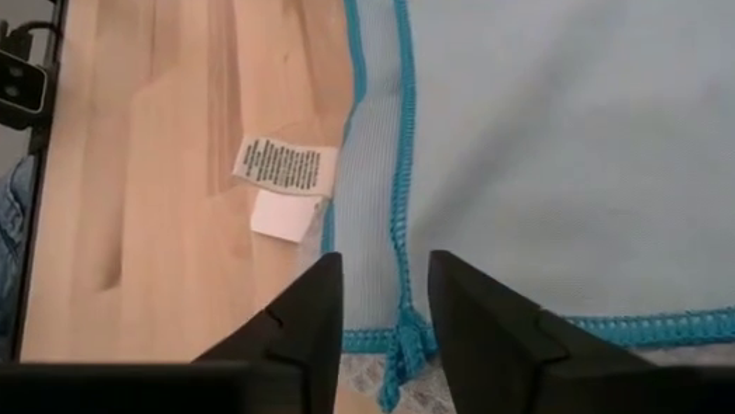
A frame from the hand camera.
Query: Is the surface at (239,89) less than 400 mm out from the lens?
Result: Yes
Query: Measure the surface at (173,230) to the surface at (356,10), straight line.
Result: Around 154 mm.
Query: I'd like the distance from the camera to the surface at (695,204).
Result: About 145 mm from the camera.
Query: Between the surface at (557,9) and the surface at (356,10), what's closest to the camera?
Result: The surface at (557,9) is in front.
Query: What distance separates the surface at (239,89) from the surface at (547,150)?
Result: About 170 mm.
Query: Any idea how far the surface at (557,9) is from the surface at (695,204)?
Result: Approximately 92 mm.
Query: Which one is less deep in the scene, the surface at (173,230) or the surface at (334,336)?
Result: The surface at (334,336), by the look of it.
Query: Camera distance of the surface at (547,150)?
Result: Maybe 166 mm.
